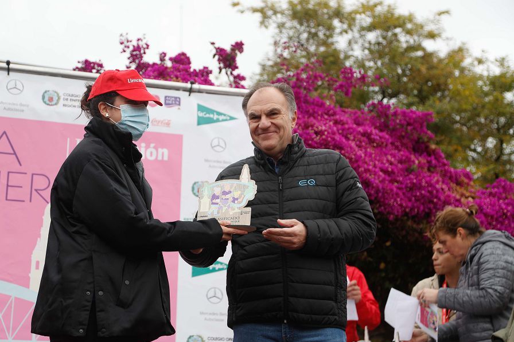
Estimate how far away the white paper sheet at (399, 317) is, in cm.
377.1
